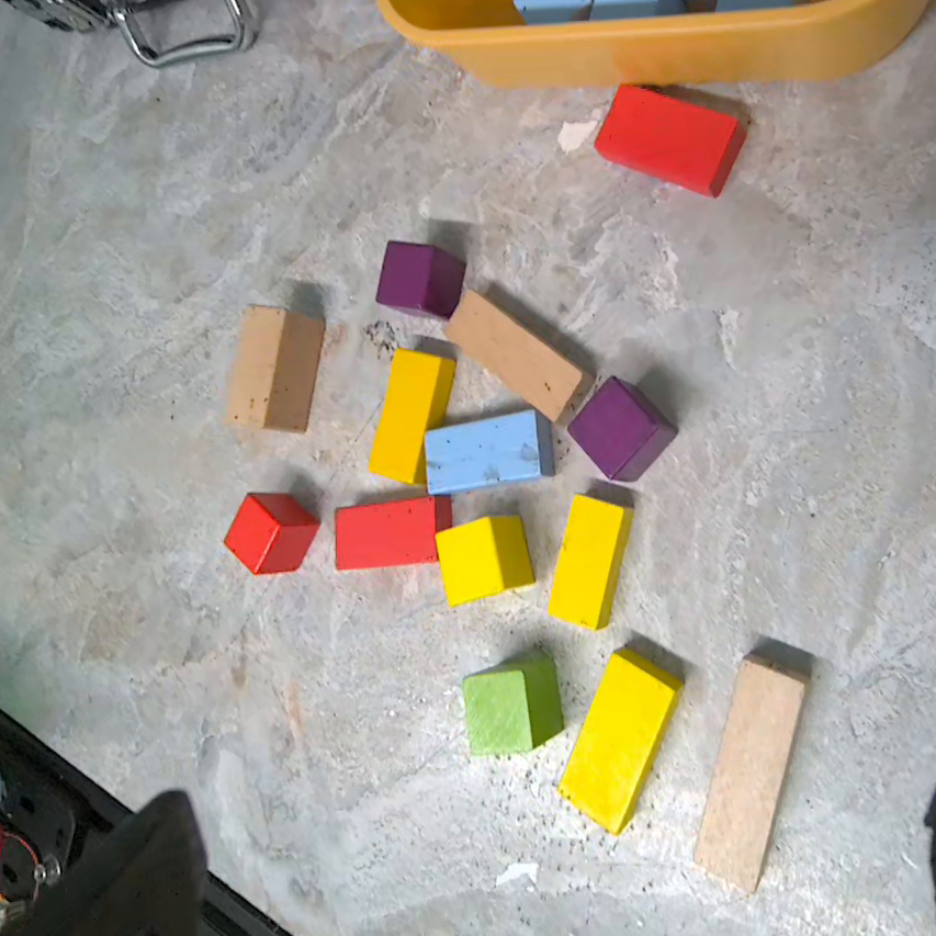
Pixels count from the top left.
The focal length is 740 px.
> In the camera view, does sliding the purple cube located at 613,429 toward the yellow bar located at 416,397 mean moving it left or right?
left
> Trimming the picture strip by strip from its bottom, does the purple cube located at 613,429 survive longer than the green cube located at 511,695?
yes
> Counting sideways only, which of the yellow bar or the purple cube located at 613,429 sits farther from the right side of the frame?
the yellow bar
